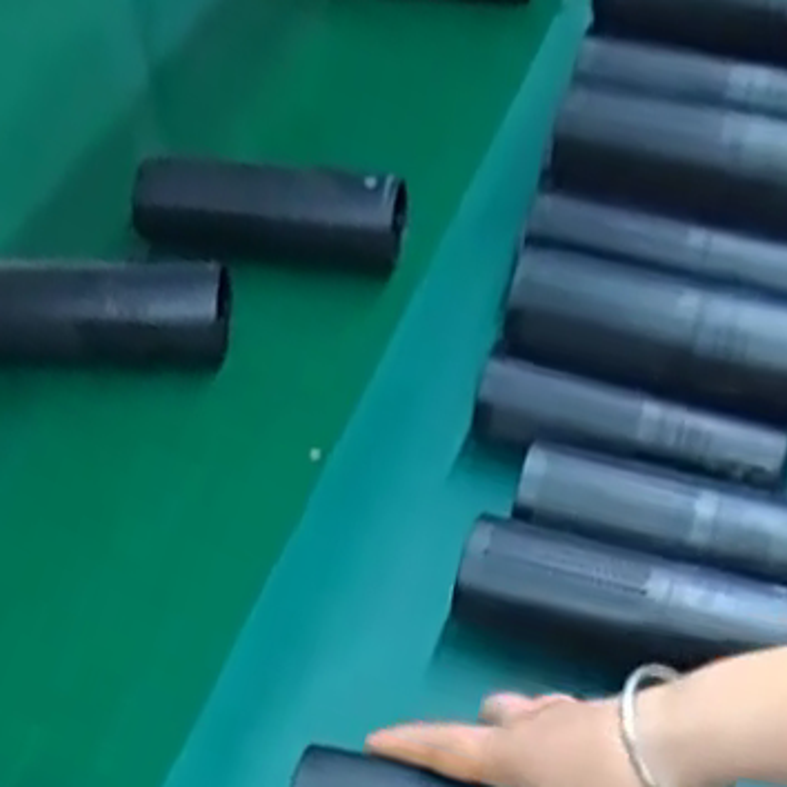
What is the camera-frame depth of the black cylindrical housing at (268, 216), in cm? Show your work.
Edge pixels: (133, 189), (405, 225)
Physical span across the line of sight ≈ 17.1 cm
Span in pixels = √((405 - 133)² + (225 - 189)²) = 274 px
Focal length ≈ 1370 px
Distance from the camera = focal length × physical span / span in pixels = 1370 × 17.1 / 274 = 85.5 cm
